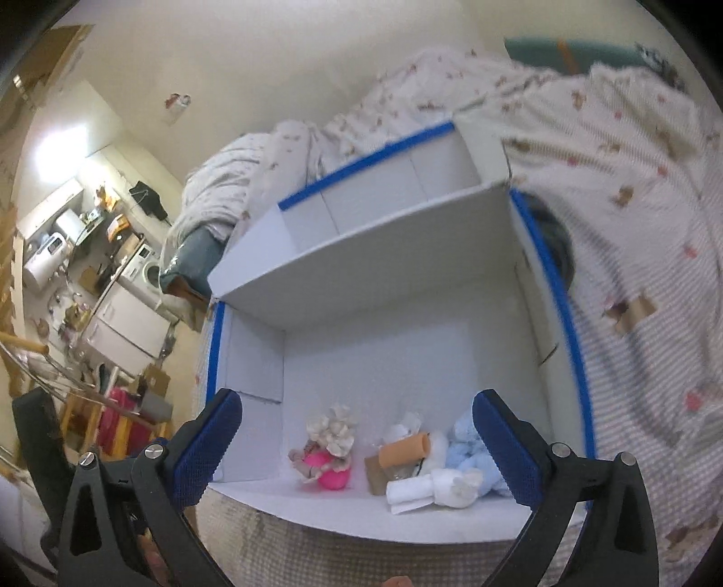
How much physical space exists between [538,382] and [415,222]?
0.181 metres

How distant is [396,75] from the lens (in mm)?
891

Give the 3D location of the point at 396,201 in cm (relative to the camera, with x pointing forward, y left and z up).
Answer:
(40.8, -5.7, 17.6)

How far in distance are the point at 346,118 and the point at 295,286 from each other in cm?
108.6

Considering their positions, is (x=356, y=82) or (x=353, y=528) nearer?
(x=353, y=528)

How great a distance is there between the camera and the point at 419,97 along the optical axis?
802 mm

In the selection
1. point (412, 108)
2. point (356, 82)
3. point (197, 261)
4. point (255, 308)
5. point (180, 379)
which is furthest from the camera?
point (180, 379)

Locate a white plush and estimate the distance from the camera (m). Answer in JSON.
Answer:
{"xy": [434, 490], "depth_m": 0.168}

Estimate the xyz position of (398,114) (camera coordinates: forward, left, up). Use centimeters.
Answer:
(82.5, -14.5, 73.4)

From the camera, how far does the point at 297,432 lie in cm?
32.6

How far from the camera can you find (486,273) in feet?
0.897

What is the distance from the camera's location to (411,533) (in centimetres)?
13.0

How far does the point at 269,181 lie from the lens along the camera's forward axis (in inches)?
30.41

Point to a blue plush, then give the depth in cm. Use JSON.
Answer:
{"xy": [470, 447], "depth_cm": 19.8}

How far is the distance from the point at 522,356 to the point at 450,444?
106 millimetres

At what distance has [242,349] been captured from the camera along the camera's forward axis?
0.326 metres

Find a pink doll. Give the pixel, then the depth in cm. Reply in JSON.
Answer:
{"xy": [328, 470], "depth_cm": 25.0}

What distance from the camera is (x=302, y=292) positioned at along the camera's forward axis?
12.13 inches

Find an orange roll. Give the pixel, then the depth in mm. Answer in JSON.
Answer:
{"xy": [405, 449], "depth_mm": 215}

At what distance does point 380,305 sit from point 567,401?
237 millimetres

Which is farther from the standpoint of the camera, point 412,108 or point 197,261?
point 412,108
